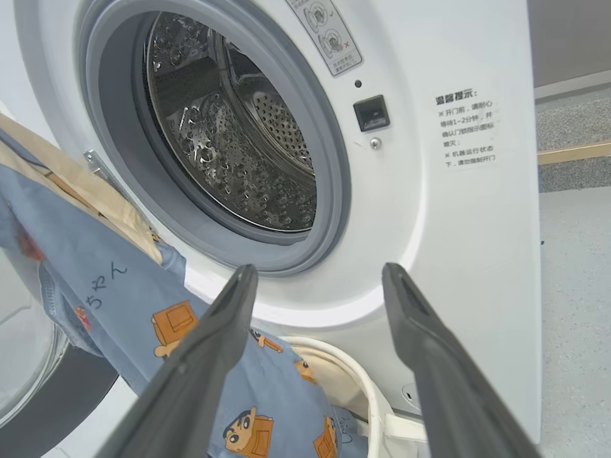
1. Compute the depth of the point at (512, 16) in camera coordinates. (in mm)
144 millimetres
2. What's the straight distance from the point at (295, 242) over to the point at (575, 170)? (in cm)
75.9 centimetres
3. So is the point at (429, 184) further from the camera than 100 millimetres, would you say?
Yes
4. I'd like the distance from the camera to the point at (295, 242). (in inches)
16.1 inches
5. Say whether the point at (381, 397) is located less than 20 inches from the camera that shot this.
Yes
